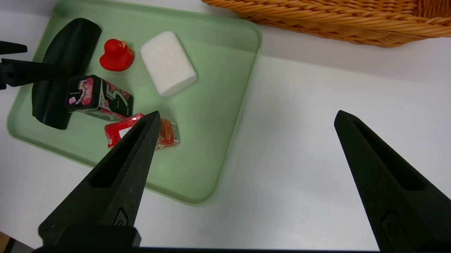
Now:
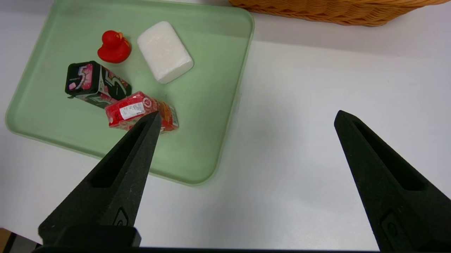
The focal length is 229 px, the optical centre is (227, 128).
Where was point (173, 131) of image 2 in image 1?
[174, 147]
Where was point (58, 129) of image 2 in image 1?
[59, 136]
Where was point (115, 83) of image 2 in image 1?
[116, 95]
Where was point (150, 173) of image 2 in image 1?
[149, 188]
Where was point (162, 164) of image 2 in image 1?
[161, 180]
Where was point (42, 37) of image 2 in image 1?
[44, 39]
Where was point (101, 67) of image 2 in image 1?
[102, 81]
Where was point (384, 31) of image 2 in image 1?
[398, 53]
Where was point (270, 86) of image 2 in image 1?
[275, 106]
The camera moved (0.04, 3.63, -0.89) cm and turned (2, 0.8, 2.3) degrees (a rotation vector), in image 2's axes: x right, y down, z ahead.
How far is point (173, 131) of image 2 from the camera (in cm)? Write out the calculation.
Match in image 1: (174, 147)
Lens distortion: small
With the camera's turn undone = (174, 147) rotated by (-2, -0.8, -2.3) degrees = (171, 157)
Shift in y = 157 - 131 = 26 px
Pixels from centre = 157 - 128 = 29 px
Depth = (focal length * move down - pixels from centre * move ahead) / shift = (229 * 3.63 - 29 * (-0.89)) / 26 = (831.27 - (-25.81)) / 26 = 857.08 / 26 = 33.0 cm
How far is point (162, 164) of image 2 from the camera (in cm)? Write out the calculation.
Match in image 1: (161, 180)
Lens distortion: small
With the camera's turn undone = (161, 180) rotated by (-2, -0.8, -2.3) degrees = (159, 191)
Shift in y = 191 - 164 = 27 px
Pixels from centre = 191 - 128 = 63 px
Depth = (focal length * move down - pixels from centre * move ahead) / shift = (229 * 3.63 - 63 * (-0.89)) / 27 = (831.27 - (-56.07)) / 27 = 887.34 / 27 = 32.9 cm
